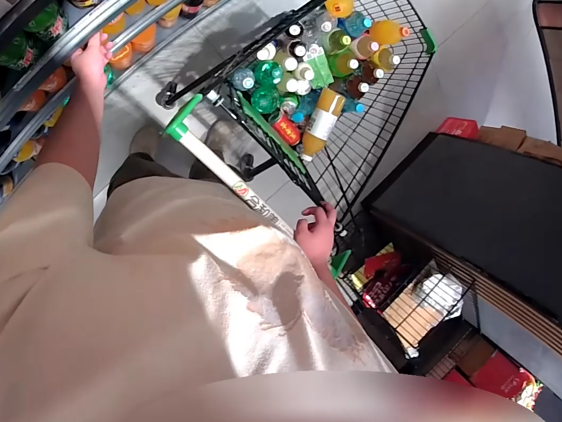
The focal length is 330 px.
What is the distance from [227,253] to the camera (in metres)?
0.338

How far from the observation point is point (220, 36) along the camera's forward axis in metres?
1.385

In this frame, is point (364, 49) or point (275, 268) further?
point (364, 49)

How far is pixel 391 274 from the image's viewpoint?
1922 mm

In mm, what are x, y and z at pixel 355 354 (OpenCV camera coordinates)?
(77, 140, 294)

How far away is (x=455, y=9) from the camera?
1.972m

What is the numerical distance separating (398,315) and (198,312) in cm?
144.8

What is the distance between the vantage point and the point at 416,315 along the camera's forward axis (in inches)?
54.06

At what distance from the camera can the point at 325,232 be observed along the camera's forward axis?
0.707 metres

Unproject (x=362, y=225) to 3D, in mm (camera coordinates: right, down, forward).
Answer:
(538, 96, 2097)

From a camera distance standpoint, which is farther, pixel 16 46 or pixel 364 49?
pixel 364 49

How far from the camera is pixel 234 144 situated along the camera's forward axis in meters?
1.572

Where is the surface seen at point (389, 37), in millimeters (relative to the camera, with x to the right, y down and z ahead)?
(417, -625, 1023)

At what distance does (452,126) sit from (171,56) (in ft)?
6.231

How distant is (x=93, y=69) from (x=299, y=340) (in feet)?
1.817

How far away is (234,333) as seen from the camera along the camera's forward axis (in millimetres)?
221

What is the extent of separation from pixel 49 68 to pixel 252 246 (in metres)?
0.532

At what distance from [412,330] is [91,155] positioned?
4.859 feet

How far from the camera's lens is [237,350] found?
0.697 ft

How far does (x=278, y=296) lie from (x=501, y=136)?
2410mm
